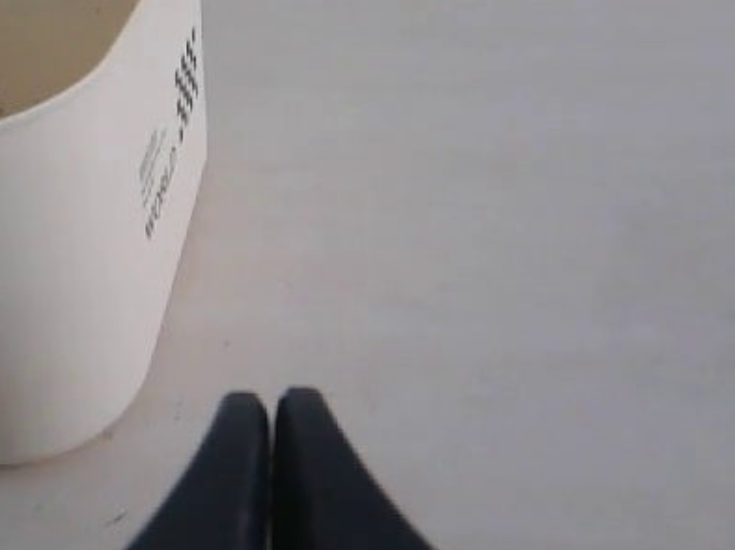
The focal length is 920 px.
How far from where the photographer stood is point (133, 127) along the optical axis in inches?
11.37

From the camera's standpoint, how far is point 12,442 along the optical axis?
0.293 meters

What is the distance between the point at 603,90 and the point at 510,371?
0.200 metres

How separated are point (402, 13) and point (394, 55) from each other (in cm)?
5.0

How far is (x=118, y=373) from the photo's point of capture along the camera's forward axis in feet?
0.993

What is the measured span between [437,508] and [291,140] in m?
0.219

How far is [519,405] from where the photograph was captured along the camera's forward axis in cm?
32.6

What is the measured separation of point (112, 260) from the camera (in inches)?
11.02

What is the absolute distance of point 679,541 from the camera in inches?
11.30

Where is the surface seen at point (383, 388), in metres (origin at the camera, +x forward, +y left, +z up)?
(0.334, -0.005, -0.040)

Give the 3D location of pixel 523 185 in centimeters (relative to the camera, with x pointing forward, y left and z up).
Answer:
(41.9, -6.9, 4.0)

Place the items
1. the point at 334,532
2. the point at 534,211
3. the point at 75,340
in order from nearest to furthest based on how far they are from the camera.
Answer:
the point at 334,532, the point at 75,340, the point at 534,211

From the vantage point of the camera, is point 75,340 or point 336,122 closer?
point 75,340

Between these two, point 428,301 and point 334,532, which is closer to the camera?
point 334,532

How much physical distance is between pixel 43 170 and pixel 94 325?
0.064 meters

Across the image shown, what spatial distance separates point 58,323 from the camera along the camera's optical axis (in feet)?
0.876

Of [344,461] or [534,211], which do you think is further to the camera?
[534,211]

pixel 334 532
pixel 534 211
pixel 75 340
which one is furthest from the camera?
pixel 534 211

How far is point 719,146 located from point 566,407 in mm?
176

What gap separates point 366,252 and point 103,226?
143 mm

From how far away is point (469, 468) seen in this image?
307 mm

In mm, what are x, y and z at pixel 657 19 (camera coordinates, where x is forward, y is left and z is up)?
(528, -161, 143)

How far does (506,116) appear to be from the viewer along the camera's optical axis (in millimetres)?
461
